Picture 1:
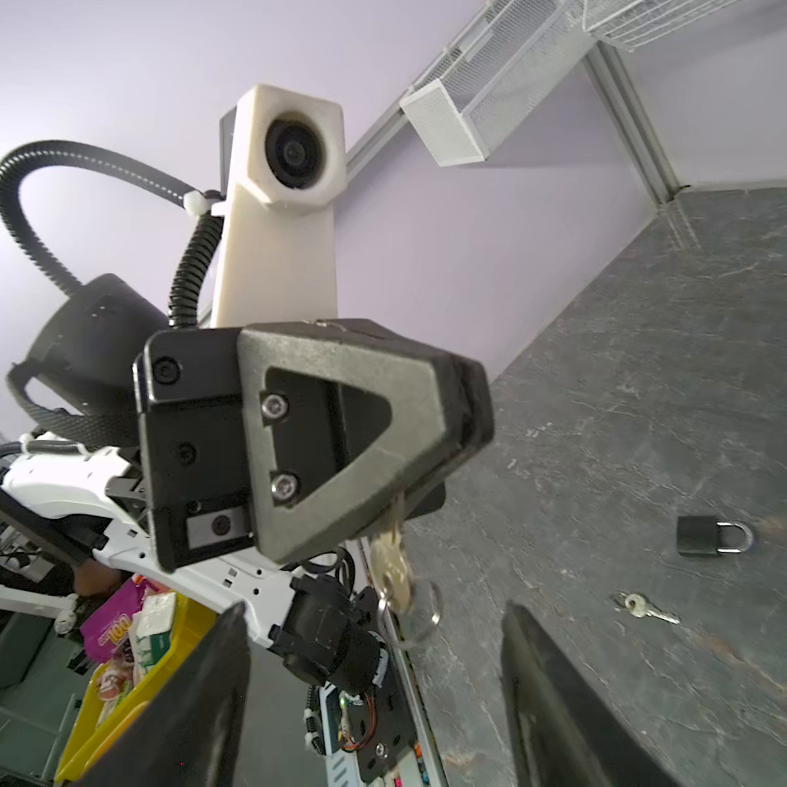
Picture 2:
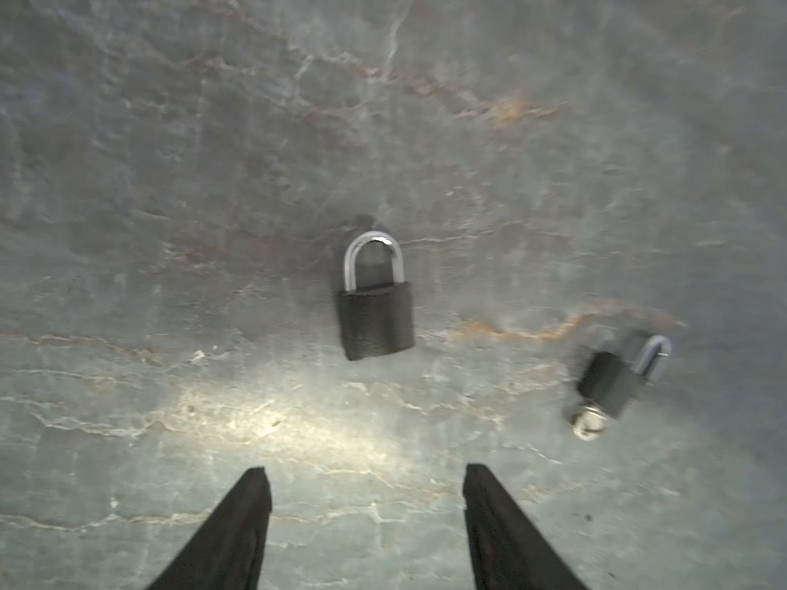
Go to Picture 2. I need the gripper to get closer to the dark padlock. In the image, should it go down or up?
up
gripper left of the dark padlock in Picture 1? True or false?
true
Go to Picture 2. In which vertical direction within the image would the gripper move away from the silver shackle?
down
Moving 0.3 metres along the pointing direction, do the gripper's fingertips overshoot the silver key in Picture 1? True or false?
true
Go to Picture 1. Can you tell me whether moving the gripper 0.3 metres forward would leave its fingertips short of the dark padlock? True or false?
false
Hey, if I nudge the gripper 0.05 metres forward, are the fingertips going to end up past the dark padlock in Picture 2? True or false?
false
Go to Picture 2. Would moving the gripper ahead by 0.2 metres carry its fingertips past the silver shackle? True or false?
true
